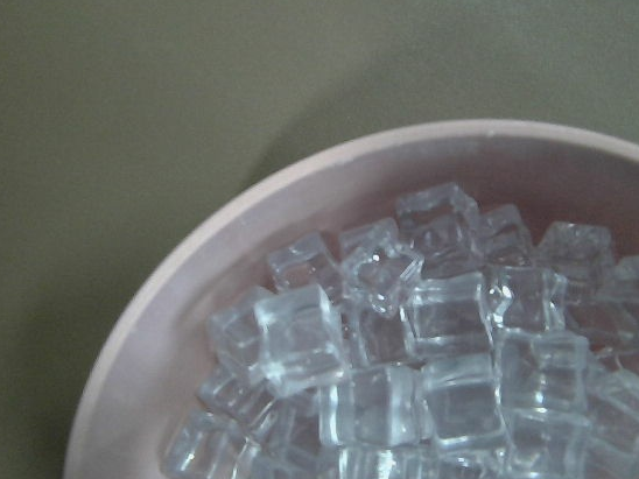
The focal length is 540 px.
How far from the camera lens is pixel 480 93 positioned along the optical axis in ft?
0.691

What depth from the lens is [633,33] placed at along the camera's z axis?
0.680 ft

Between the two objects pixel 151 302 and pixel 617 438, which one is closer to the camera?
pixel 151 302

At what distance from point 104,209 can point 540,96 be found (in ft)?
0.585

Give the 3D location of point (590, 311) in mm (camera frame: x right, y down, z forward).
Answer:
(83, 22, 164)

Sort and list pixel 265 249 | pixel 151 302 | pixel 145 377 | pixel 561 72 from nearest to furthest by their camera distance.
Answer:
pixel 151 302
pixel 145 377
pixel 265 249
pixel 561 72

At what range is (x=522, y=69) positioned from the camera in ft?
0.687

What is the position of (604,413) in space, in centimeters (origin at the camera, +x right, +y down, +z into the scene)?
(8.7, 5.3, 16.2)

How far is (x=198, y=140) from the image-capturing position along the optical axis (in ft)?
0.704

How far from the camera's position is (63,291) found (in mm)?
222

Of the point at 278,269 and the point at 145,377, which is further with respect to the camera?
the point at 278,269

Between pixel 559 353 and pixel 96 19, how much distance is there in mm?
205

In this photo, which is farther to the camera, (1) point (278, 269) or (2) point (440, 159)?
(1) point (278, 269)

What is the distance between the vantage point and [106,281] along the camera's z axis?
0.221 m

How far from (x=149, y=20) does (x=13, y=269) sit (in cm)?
11.4

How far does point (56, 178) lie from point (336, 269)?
12.6 cm

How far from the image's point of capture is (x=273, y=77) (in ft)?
0.694

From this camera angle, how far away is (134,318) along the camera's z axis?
12.2cm

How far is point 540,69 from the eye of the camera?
0.209m

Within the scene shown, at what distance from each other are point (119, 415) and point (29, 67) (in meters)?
0.149

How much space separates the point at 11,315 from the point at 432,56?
199mm

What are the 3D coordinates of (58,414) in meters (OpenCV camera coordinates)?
(-0.109, 0.073, 0.227)

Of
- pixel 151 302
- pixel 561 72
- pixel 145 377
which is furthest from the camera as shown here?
pixel 561 72
